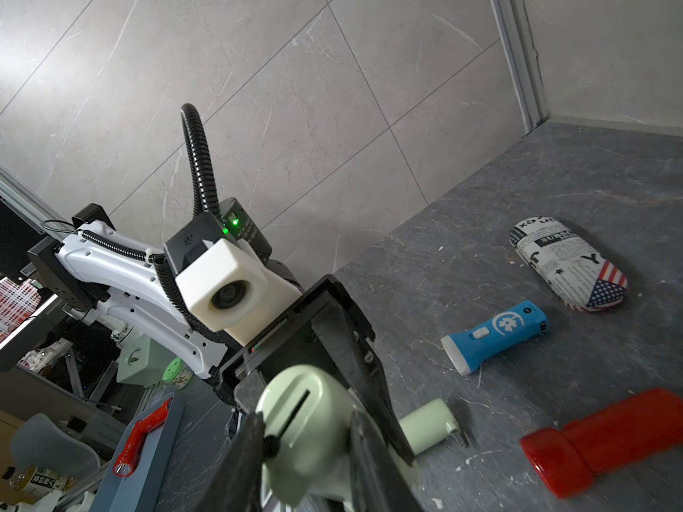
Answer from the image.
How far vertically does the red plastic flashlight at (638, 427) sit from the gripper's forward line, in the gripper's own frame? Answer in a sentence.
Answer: In the wrist view, the vertical jog that puts the tool tip in line with the red plastic flashlight at (638, 427) is 12.8cm down.
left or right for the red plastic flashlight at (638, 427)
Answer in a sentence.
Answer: From the hand's current position, the red plastic flashlight at (638, 427) is to the right.
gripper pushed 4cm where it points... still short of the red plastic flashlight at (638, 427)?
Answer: yes
